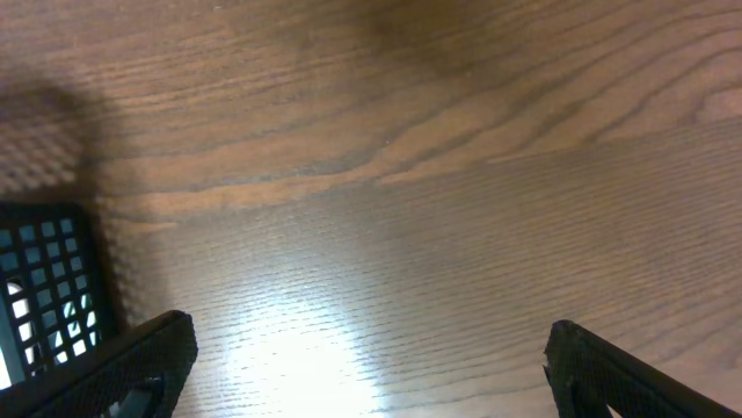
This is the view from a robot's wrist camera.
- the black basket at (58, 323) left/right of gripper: left
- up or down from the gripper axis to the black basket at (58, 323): down
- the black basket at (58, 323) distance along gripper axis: 0.10 metres
